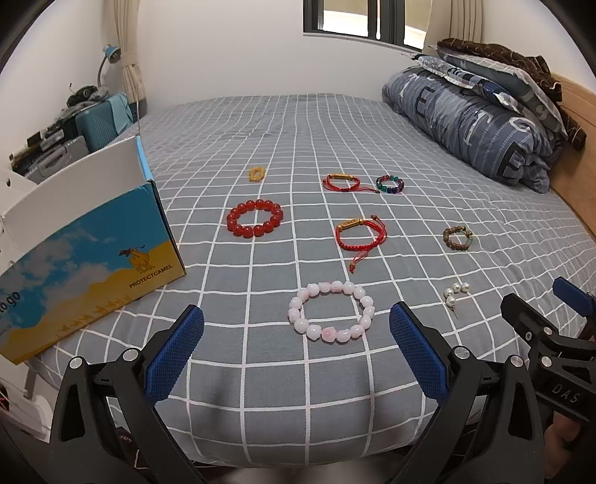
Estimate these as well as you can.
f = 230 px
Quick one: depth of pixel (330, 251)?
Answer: 0.258 m
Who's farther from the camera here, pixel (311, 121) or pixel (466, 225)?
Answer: Pixel (311, 121)
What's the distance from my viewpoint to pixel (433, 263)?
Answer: 0.247 m
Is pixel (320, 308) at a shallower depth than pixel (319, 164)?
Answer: Yes
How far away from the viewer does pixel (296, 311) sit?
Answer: 0.187 m
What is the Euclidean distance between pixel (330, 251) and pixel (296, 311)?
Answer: 0.094 m
